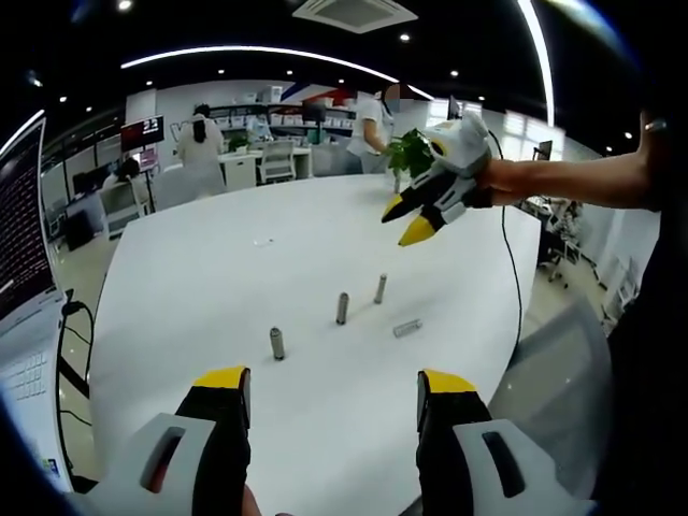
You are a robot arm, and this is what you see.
Query: What's the depth to the spot at pixel (271, 443)?
A) 0.19 m
B) 0.40 m
Result: A)
Query: What's the depth to the spot at pixel (446, 210)?
A) 0.13 m
B) 0.07 m
C) 0.25 m
D) 0.04 m
Result: C)
Query: What's the depth to the spot at pixel (456, 188)?
A) 0.06 m
B) 0.10 m
C) 0.16 m
D) 0.25 m
Result: D)
Query: What's the depth to the spot at pixel (239, 168)?
A) 1.39 m
B) 0.43 m
C) 2.49 m
D) 0.77 m
Result: C)
Query: What's the depth to the spot at pixel (350, 189)?
A) 0.52 m
B) 4.52 m
C) 1.07 m
D) 2.20 m
Result: C)
Query: What's the depth to the spot at pixel (262, 445)?
A) 0.45 m
B) 0.29 m
C) 0.18 m
Result: C)
Query: From the camera, how far is the spot at pixel (253, 129)?
A) 5.49 m
B) 3.51 m
C) 13.42 m
D) 8.58 m
Result: B)
